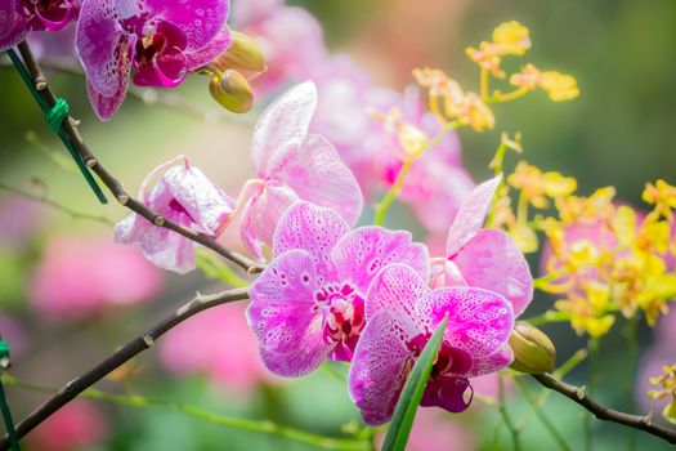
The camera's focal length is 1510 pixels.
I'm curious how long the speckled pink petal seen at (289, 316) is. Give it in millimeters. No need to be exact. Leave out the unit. 59
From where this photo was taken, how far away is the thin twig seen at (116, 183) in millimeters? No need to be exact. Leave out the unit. 729
